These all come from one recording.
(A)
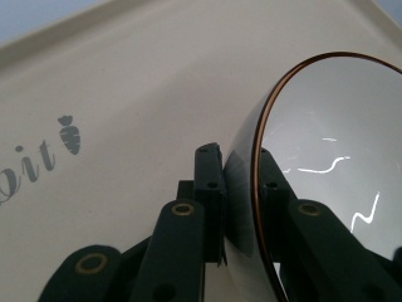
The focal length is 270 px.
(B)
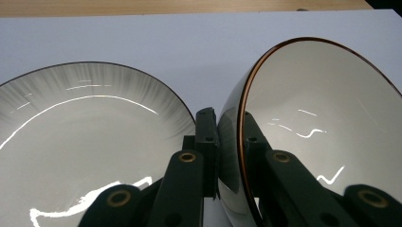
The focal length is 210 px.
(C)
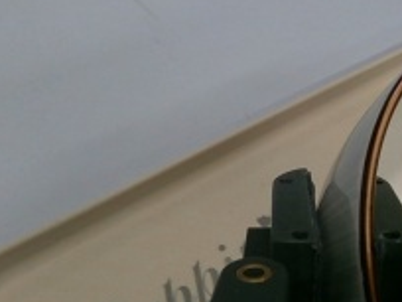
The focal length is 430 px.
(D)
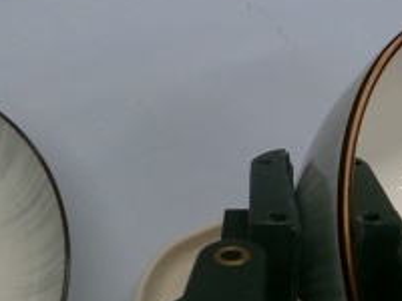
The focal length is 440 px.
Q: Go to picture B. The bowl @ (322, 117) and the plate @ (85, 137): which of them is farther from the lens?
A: plate
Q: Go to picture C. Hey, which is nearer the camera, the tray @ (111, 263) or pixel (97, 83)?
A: tray @ (111, 263)
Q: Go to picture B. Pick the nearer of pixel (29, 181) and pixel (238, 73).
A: pixel (29, 181)
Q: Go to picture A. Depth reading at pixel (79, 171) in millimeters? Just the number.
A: 125
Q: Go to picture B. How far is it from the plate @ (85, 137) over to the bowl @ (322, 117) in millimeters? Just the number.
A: 189
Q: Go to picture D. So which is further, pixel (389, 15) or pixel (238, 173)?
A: pixel (389, 15)
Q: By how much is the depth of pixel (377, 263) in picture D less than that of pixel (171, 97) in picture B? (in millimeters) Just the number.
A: 127
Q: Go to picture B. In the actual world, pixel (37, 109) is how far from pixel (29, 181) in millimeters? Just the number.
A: 62
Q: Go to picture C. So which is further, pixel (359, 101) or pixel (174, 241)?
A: pixel (359, 101)
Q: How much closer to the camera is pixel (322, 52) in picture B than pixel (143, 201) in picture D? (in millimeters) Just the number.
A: 105
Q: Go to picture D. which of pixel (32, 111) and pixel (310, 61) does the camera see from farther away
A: pixel (310, 61)
